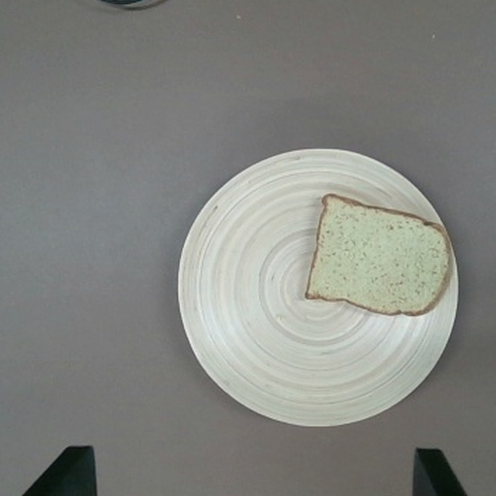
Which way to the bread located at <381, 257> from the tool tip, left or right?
Right, no doubt.

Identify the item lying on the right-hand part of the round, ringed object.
It is a slice of bread.

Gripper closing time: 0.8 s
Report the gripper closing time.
The gripper closing time is 0.8 s.

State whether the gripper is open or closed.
The gripper is open.

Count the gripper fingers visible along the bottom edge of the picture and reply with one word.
Two

